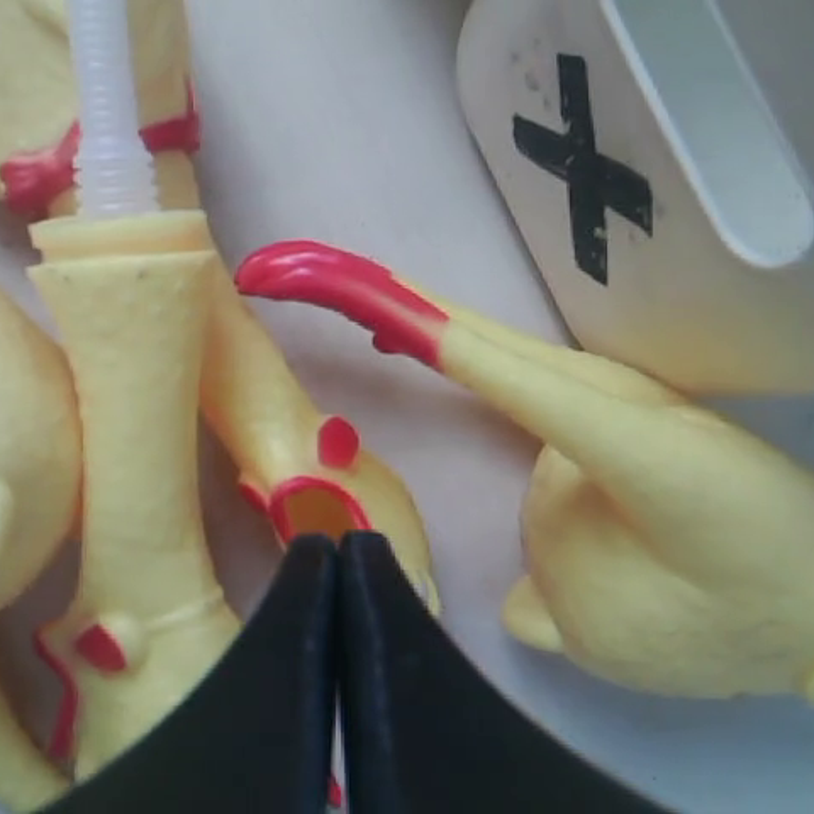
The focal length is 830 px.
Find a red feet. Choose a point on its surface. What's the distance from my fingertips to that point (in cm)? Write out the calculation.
Where the fingertips would meet: at (334, 593), depth ≈ 12.0 cm
Red feet: at (312, 272), depth ≈ 17.3 cm
Ahead = object depth − fingertip depth = 17.3 − 12.0 = 5.3 cm
Right of the fingertips ≈ -0.5 cm
Down from the fingertips ≈ -5.3 cm
Distance = √(ahead² + right² + down²) = √(5.3² + (-0.5)² + (-5.3)²) = 7.5 cm
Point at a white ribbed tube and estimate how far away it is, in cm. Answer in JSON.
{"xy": [116, 178], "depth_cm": 18.0}
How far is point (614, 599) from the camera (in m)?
0.20
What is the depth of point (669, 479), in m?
0.18
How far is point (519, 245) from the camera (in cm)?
27.6
